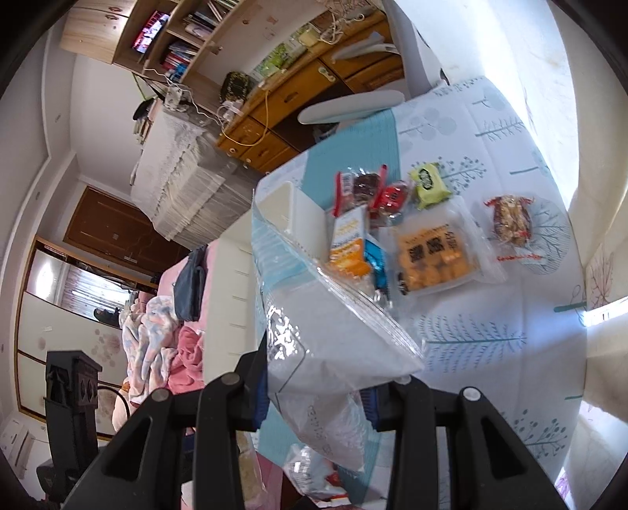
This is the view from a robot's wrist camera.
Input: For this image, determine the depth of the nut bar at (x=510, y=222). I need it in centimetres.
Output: roughly 17.8 cm
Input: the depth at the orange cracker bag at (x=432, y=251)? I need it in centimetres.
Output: roughly 22.1 cm
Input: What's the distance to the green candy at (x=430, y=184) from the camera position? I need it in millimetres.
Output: roughly 271 mm
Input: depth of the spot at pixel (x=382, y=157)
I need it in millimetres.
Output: roughly 366 mm
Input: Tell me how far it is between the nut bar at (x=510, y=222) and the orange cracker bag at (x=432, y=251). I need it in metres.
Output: roughly 0.094 m
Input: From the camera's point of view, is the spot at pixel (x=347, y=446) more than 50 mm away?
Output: yes
